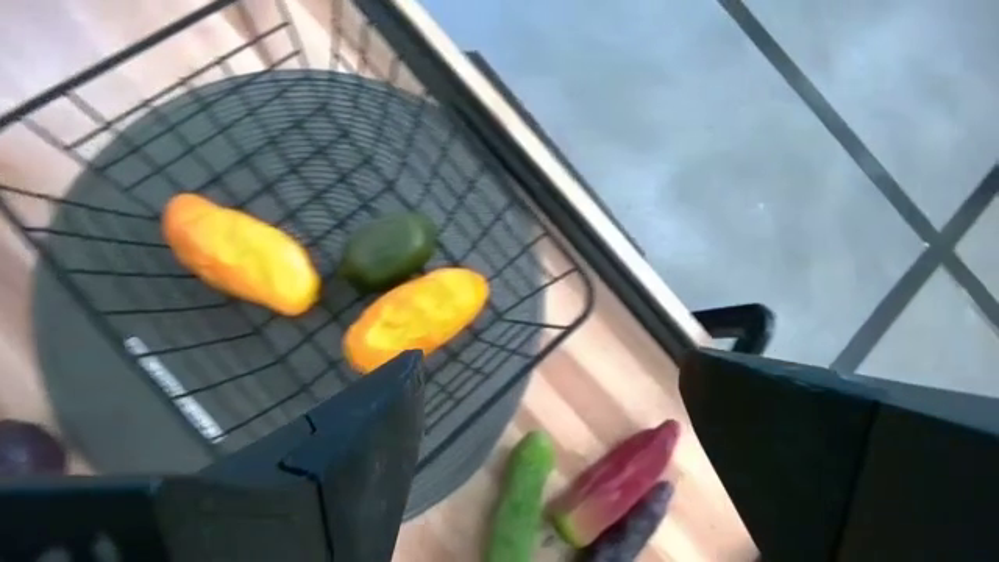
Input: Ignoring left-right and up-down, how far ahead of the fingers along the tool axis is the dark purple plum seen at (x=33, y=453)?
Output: Roughly 0.16 m.
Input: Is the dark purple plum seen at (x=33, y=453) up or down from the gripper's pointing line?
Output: Down.
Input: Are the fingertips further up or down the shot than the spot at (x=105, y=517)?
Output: Up.
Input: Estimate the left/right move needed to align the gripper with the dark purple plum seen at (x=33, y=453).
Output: 0.30 m to the left.
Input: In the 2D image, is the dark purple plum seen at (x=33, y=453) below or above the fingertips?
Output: Below.
